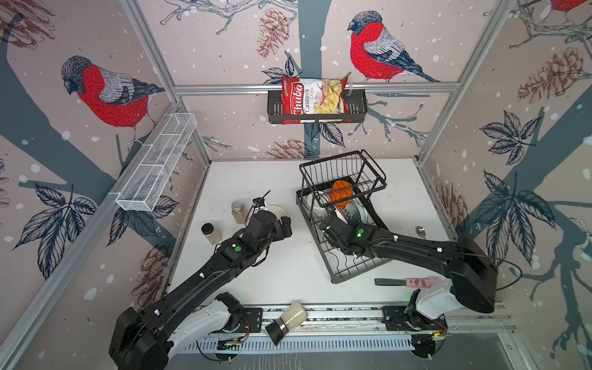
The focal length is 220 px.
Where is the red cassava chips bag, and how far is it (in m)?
(299, 95), 0.878 m
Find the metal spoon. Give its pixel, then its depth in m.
(421, 231), 0.945 m
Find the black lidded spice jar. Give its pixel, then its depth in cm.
(207, 228), 86.5 cm
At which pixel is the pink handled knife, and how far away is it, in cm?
(420, 281), 79.9 cm
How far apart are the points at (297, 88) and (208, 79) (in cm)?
37.7
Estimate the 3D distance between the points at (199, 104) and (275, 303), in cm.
89.5
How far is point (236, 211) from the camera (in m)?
0.919
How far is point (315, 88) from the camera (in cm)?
87.2
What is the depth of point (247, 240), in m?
0.593
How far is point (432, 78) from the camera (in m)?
0.943
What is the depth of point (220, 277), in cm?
49.9
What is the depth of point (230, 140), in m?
1.188
